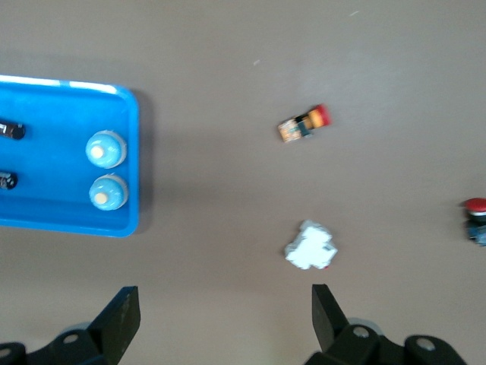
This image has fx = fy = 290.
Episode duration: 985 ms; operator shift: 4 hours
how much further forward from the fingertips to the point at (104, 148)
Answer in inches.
Only counting the approach direction, the point at (104, 148) is forward of the fingertip plane by 13.1 in.
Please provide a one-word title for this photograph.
Tabletop
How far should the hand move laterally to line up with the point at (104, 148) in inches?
The left/right displacement of the point at (104, 148) relative to the tool tip is 8.6 in to the left.
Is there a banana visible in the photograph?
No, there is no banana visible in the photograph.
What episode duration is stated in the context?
985 ms
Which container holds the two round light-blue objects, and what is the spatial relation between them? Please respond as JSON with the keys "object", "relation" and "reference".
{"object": "two round light-blue objects", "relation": "in", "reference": "blue tray"}
